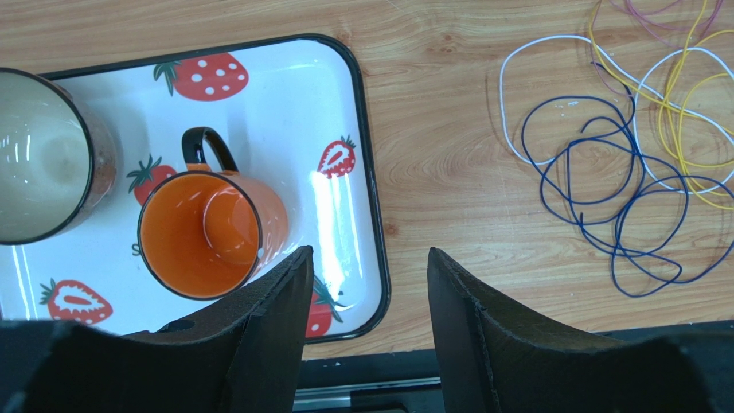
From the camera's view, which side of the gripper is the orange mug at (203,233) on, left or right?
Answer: left
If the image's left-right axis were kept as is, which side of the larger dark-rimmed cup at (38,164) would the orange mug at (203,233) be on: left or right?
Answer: right
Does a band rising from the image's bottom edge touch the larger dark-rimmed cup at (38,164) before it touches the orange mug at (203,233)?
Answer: no
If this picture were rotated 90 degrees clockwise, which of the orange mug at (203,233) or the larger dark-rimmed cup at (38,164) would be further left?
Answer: the orange mug
